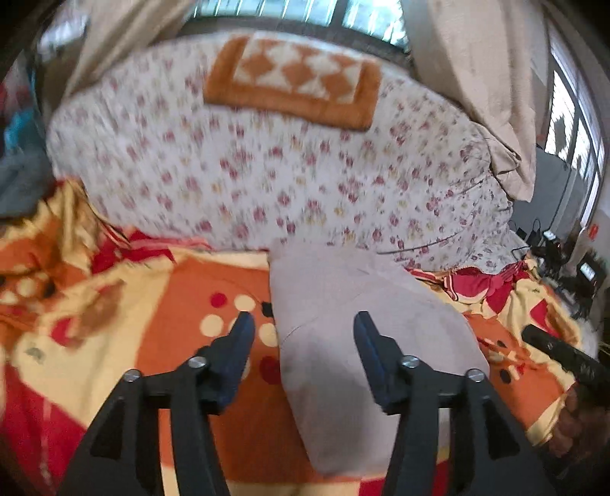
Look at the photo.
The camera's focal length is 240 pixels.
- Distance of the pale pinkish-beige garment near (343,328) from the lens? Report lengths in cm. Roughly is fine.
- approximately 23cm
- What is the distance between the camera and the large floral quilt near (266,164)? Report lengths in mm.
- approximately 461mm
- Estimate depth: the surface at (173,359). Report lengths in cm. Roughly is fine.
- approximately 21cm
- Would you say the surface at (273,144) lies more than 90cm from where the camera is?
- no
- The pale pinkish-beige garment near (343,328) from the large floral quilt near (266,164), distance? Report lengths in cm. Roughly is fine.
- approximately 37cm
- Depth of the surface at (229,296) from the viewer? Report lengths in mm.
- approximately 329mm
